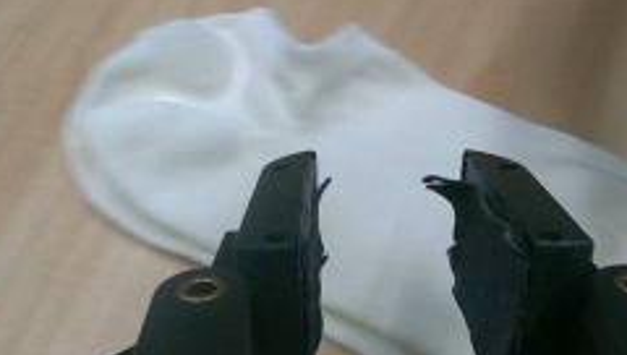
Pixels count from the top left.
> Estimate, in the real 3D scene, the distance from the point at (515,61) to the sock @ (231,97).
3.9 in
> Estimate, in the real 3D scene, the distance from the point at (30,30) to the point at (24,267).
4.1 in
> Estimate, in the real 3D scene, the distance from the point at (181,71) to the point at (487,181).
5.7 in
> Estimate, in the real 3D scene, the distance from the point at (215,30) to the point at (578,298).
6.8 in
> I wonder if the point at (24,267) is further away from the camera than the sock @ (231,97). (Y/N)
N
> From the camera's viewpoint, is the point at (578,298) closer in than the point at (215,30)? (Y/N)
Y
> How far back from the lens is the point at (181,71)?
8.0 in
